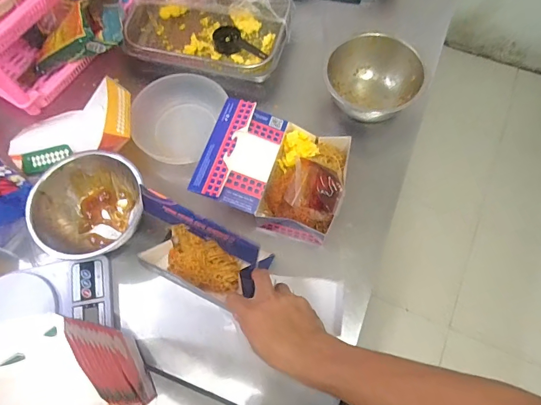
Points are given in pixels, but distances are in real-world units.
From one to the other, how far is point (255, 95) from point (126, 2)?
1.002 feet

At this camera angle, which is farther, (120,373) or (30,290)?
(30,290)

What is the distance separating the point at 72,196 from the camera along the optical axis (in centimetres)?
61.9

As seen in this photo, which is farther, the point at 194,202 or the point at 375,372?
the point at 194,202

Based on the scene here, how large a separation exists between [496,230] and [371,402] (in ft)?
4.073

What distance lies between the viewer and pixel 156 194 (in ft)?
1.571

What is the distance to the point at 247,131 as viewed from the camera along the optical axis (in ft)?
1.974

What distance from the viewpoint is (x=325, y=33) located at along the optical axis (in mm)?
762

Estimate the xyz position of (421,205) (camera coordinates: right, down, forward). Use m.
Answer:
(0.583, 0.012, 1.478)

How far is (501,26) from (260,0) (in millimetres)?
1292

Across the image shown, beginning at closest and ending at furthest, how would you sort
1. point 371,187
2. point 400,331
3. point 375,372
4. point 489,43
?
point 375,372, point 371,187, point 400,331, point 489,43

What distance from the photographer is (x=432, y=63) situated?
737mm

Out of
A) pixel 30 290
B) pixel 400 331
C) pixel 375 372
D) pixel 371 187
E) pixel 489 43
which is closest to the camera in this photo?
pixel 375 372

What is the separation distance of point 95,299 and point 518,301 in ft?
4.590

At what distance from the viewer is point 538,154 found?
1.490m

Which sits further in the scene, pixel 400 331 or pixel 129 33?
pixel 400 331

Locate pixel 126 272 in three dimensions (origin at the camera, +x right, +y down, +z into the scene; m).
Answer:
(-0.237, 0.115, 0.627)

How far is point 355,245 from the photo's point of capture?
60.5cm

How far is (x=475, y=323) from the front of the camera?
1.401m

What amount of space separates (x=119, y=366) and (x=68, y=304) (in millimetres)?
185

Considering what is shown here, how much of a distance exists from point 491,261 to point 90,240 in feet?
4.422

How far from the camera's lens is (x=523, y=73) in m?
1.582

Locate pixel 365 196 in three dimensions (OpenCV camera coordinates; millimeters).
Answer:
(172, -10, 693)
